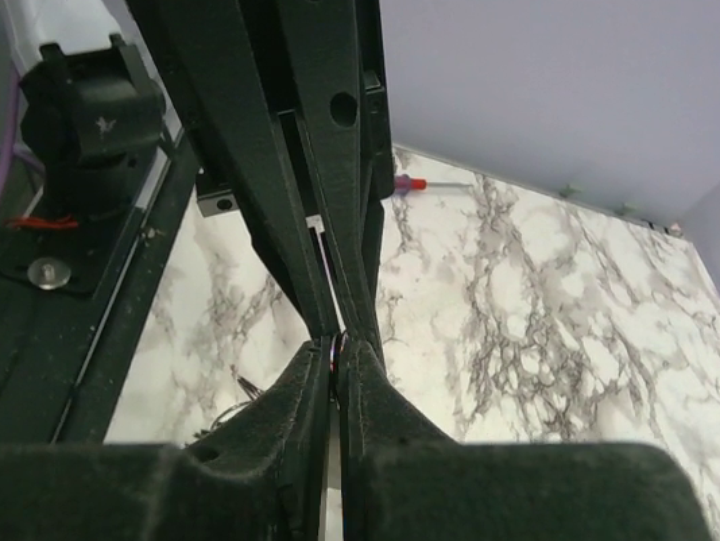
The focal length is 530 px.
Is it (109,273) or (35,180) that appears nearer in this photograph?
(109,273)

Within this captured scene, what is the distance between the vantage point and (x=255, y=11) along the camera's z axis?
0.15m

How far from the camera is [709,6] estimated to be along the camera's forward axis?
608mm

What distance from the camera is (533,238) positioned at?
26.02 inches

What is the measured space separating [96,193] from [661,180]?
2.492 ft

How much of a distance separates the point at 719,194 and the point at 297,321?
2.267 ft

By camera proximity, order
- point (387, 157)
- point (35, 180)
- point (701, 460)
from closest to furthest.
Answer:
point (387, 157)
point (35, 180)
point (701, 460)

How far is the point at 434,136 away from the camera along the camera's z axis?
0.74 meters

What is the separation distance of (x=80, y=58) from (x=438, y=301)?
1.204 feet

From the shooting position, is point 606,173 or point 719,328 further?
point 606,173

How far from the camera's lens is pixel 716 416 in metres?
0.57

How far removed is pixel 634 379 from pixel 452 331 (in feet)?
0.71

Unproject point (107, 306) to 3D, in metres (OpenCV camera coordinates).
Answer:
(-0.200, 0.029, 0.416)

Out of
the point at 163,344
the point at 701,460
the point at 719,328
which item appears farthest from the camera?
the point at 719,328

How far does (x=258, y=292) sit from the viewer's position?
1.545 ft

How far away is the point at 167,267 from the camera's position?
456 millimetres

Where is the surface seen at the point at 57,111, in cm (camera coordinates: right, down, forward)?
(-20.3, -10.7, 35.4)

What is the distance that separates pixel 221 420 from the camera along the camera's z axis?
0.39m

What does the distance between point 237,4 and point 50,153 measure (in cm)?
31.0

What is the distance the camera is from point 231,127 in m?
0.15

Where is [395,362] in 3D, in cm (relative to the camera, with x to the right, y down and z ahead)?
(3.2, 8.2, 47.0)

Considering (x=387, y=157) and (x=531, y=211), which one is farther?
(x=531, y=211)

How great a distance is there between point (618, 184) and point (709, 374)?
31.5cm
